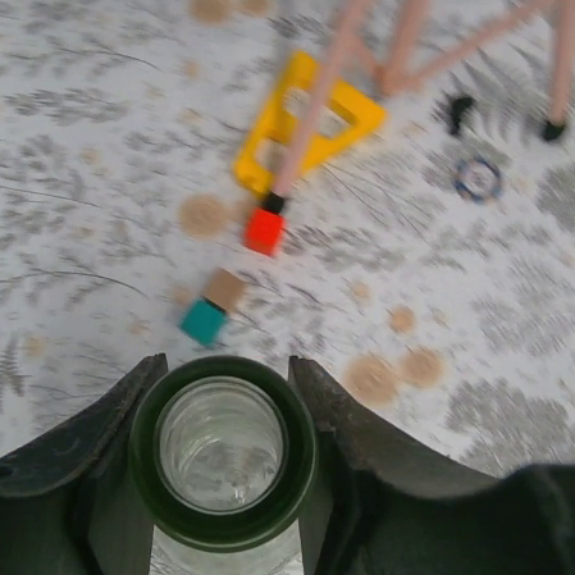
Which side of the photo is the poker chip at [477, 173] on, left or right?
right
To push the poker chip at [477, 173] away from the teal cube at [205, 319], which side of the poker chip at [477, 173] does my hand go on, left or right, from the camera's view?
left
